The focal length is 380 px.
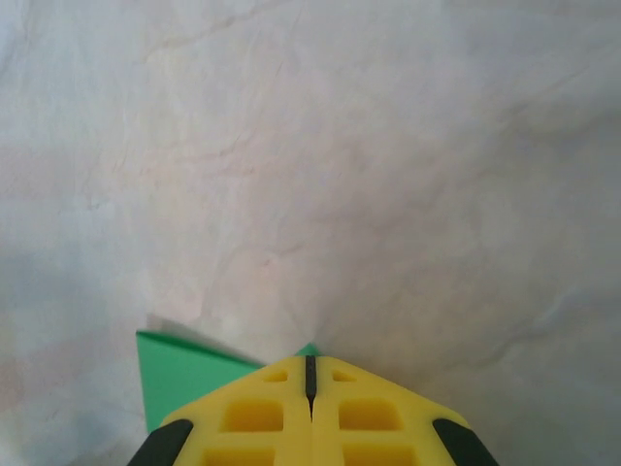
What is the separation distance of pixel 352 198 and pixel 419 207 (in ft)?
0.048

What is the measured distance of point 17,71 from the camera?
0.152 m

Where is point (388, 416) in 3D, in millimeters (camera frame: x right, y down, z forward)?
(15, 34, 70)

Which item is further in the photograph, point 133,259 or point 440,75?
point 133,259

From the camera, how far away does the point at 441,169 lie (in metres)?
0.072

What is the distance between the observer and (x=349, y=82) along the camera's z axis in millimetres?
79

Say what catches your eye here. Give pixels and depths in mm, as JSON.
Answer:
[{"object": "green paper", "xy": [183, 374], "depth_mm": 122}]

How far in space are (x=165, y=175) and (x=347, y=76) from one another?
0.064 meters

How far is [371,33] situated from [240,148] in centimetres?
4.1

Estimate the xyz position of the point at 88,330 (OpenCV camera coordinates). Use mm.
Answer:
(-89, 39, 154)

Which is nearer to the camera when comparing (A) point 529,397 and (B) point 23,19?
(A) point 529,397

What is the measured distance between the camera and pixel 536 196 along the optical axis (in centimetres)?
6.5

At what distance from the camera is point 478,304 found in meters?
0.072

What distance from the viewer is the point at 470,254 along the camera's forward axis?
0.072 meters

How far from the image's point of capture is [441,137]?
2.80 inches

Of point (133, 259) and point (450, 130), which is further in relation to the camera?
point (133, 259)

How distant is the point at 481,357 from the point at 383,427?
0.023 metres

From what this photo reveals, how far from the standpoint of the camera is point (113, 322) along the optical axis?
144 millimetres
